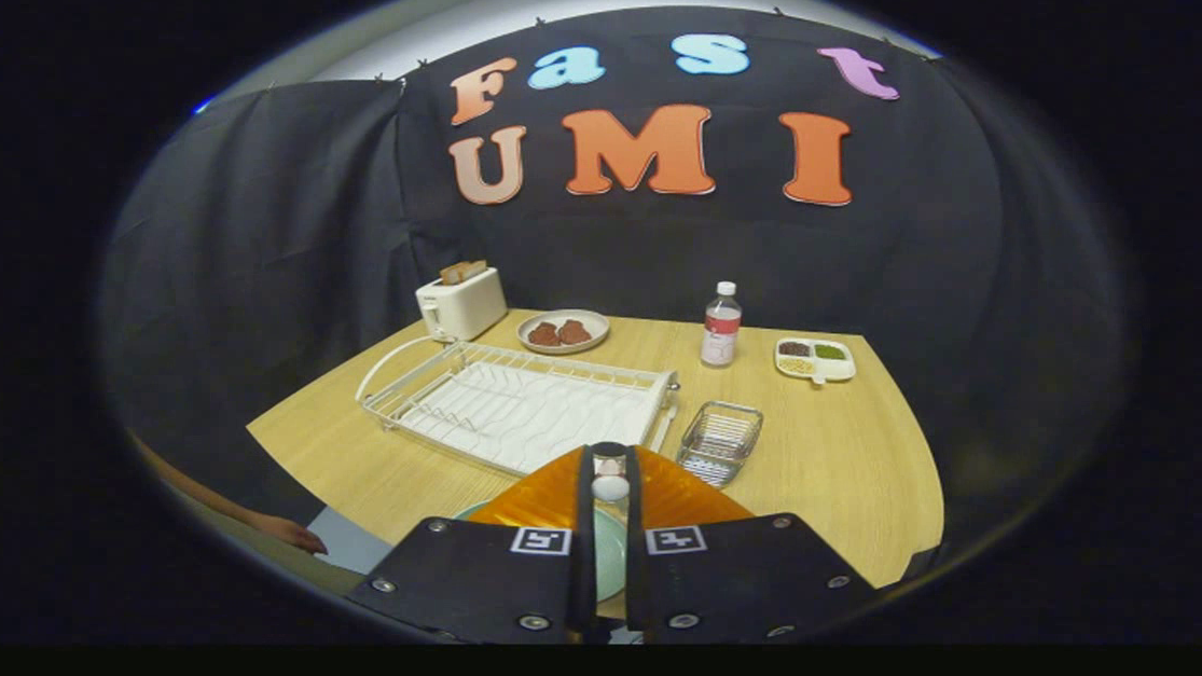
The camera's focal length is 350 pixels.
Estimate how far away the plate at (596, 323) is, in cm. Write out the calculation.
Physical span ≈ 20.2 cm
Edges: (516, 332), (607, 332)
Span in pixels = 607 − 516 = 91 px
Depth = focal length × physical span ÷ span in pixels = 350 × 20.2 ÷ 91 = 77.7 cm
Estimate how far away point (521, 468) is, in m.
0.418
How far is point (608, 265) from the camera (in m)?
0.840
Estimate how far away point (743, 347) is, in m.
0.663
